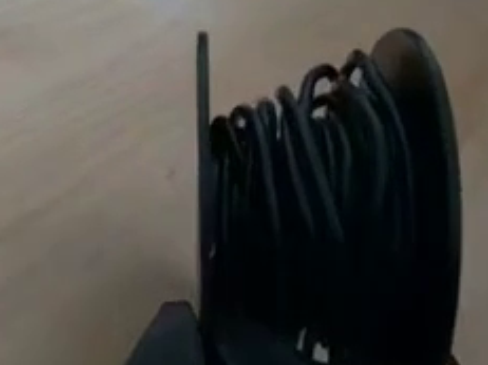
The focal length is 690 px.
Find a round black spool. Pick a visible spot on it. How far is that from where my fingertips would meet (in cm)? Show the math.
Where the fingertips would meet: at (209, 342), depth ≈ 11.0 cm
Round black spool: at (379, 315), depth ≈ 10.9 cm
Ahead = object depth − fingertip depth = 10.9 − 11.0 = -0.1 cm
Right of the fingertips ≈ 2.7 cm
Down from the fingertips ≈ -0.4 cm
Total distance = √(ahead² + right² + down²) = √((-0.1)² + 2.7² + (-0.4)²) = 2.7 cm
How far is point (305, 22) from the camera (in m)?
0.253
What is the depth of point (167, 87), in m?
0.200
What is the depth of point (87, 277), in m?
0.147
